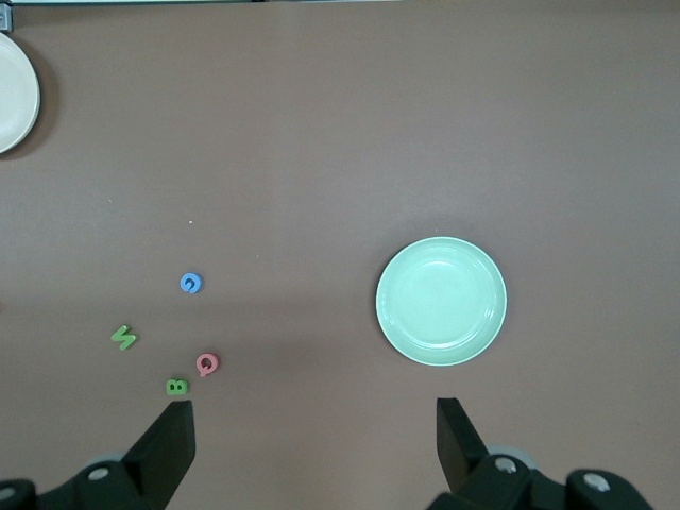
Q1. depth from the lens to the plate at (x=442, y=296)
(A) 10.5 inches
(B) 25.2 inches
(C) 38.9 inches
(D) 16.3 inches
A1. B

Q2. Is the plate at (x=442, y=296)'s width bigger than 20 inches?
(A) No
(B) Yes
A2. A

